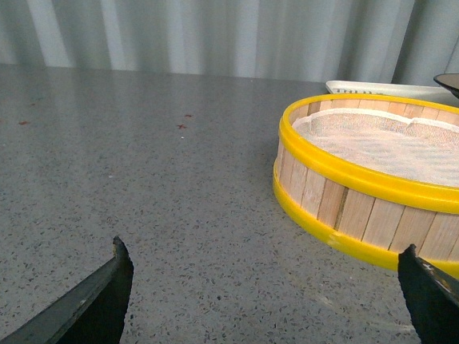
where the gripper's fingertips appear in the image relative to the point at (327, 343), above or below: above
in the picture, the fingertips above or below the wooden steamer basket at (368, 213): below
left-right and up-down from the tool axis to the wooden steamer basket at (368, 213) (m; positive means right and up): 0.079, -0.045
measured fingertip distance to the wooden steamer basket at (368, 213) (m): 0.133
